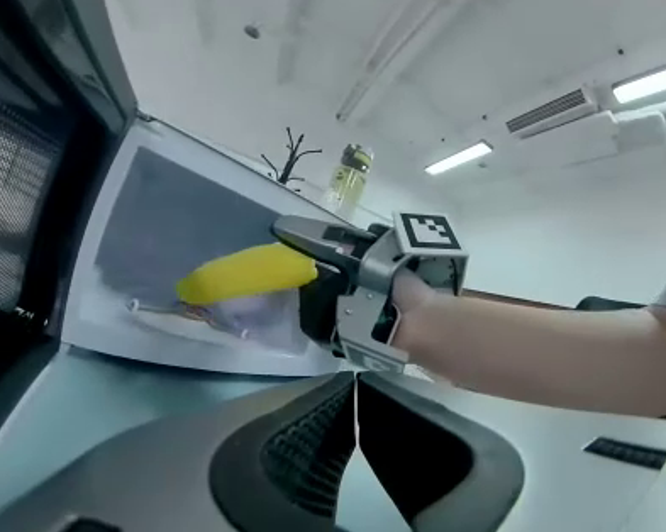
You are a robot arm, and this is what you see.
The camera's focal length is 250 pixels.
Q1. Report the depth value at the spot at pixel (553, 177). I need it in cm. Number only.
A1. 266.2

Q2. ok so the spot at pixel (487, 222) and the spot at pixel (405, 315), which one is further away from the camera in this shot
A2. spot at pixel (487, 222)

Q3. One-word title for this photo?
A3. Robotics

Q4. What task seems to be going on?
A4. Someone seems to be using a hand-held gripper to pick up or move a yellow object.

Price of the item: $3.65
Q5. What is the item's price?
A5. The item's price is $3.65.

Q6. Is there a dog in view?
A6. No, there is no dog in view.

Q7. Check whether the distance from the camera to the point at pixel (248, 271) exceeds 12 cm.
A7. yep

